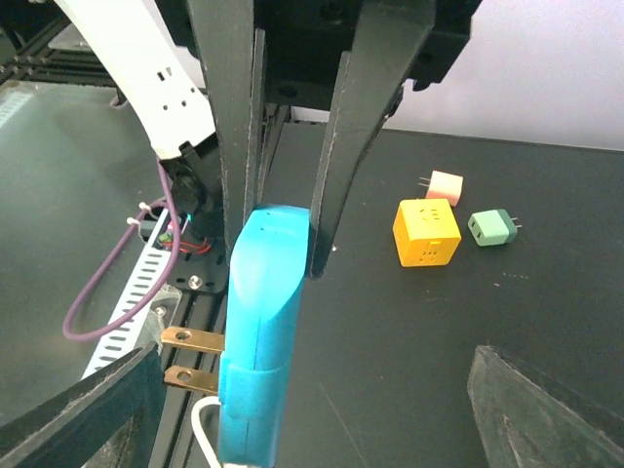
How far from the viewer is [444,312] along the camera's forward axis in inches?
17.15

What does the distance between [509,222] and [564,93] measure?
28.6cm

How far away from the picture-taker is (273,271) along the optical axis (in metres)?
0.083

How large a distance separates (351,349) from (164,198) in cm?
32.4

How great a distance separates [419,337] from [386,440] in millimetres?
112

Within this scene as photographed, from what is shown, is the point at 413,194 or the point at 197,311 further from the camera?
the point at 413,194

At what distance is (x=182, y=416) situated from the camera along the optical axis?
1.199 ft

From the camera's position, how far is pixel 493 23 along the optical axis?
0.533m

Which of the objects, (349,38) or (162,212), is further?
(162,212)

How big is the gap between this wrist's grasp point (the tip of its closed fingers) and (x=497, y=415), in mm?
41

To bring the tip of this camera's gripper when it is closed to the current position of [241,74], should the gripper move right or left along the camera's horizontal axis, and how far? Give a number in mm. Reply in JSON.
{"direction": "left", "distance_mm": 21}

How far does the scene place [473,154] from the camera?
60.3cm

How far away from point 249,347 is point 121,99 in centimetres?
73.6

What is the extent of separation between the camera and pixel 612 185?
560 mm

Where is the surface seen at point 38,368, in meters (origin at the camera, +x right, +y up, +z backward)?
(-0.282, -0.139, -0.394)

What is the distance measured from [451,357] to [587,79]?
49.4cm

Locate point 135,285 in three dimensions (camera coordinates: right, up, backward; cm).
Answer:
(-20.5, -5.9, -45.1)

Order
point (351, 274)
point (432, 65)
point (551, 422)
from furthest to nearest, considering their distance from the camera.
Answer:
point (351, 274)
point (432, 65)
point (551, 422)

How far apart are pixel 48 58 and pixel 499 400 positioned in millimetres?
989

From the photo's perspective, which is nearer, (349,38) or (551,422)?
(551,422)

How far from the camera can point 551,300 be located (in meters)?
0.444

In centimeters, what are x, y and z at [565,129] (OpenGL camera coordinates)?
(44.2, 18.2, -64.9)

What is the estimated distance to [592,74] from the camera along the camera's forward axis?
1.883 feet

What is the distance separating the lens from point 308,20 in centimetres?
11.5

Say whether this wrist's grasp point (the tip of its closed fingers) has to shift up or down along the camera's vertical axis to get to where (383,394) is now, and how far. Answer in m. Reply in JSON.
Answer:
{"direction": "down", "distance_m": 0.126}

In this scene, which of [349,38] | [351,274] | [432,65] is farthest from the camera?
[351,274]

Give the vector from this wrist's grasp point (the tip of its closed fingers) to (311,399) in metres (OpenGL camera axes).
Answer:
(0.001, -0.129, -0.282)
